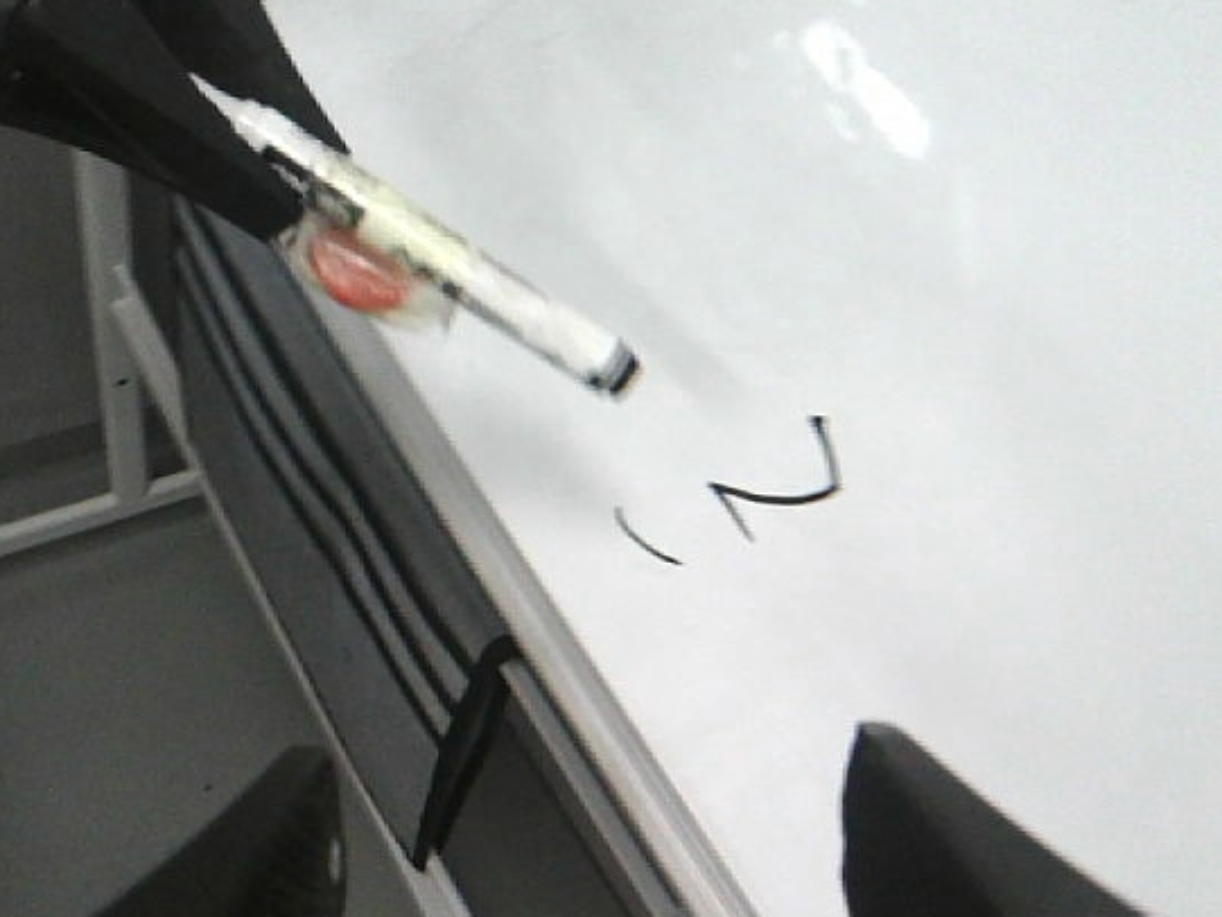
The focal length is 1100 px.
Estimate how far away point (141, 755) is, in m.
1.16
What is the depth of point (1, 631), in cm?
120.0
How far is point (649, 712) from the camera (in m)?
0.37
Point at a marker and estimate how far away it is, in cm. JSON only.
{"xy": [348, 195], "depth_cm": 23.9}
